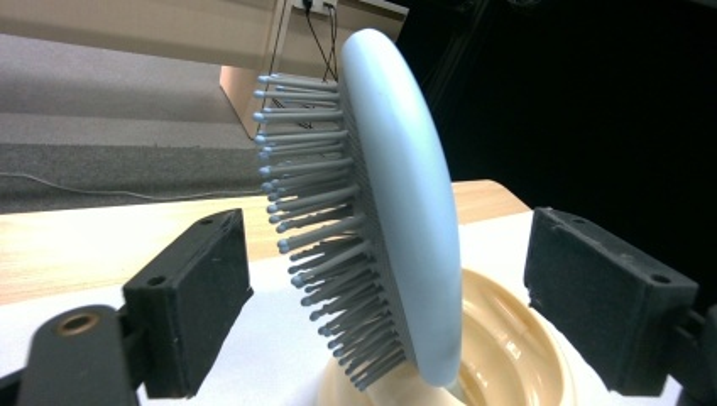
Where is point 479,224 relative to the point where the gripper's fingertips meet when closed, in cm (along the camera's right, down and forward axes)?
(13.8, 1.7, 33.4)

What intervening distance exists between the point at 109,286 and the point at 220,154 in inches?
53.56

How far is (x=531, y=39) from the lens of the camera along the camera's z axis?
43.81 inches

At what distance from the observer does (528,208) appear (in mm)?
553

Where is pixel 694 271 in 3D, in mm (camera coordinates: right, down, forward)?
(809, 163, 877)

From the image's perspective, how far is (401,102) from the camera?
8.9 centimetres

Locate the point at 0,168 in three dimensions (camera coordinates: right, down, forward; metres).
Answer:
(-1.091, -0.108, 1.114)

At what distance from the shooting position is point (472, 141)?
1310 millimetres

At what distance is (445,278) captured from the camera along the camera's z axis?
0.094 meters

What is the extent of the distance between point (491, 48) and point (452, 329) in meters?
1.309

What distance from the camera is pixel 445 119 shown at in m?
1.361

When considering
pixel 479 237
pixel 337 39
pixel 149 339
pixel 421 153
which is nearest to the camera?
pixel 149 339

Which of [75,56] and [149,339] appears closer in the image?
[149,339]

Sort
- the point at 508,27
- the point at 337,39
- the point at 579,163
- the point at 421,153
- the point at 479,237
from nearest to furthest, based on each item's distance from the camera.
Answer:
the point at 421,153 < the point at 479,237 < the point at 579,163 < the point at 508,27 < the point at 337,39

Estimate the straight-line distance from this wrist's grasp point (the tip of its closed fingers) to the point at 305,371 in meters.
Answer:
0.158

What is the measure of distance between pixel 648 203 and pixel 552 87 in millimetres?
414

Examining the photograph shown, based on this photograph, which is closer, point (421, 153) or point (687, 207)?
point (421, 153)

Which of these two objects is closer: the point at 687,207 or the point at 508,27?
the point at 687,207

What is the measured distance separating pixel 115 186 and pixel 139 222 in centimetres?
110.2

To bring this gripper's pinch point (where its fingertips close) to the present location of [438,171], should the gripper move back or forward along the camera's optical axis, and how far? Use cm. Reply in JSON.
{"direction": "back", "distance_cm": 2.3}

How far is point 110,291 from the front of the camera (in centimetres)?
22.7

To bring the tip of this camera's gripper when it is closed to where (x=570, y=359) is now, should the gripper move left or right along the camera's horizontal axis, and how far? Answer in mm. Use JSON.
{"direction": "right", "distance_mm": 174}

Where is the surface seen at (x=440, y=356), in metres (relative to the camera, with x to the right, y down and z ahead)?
(0.024, 0.045, 0.107)

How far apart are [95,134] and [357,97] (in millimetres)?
1623

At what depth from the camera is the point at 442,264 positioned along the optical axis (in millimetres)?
93

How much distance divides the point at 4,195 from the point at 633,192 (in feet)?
5.734

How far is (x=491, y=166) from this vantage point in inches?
49.91
